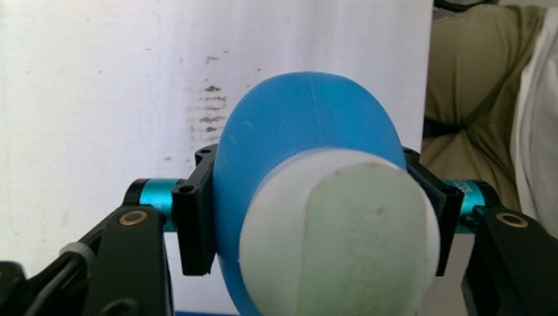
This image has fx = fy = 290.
Say the depth of point (37, 282). Tell me briefly.
Measured from the camera, point (37, 282) is 6 centimetres away.
How far does the camera sit from point (104, 269)? Tell me briefly.
Point (104, 269) is at a depth of 6 centimetres.
How far away from the viewer does point (26, 54) sit? Tell me briefly.
By my estimate, point (26, 54) is 32 centimetres from the camera.
Going by depth from the camera, is the cap seen at (338, 237) the nearer one relative to the bottle seen at (309, 125)? Reply YES or NO.
YES
Estimate how far from the lens point (549, 182) is. Tell me briefly.
Point (549, 182) appears at a camera distance of 37 centimetres.
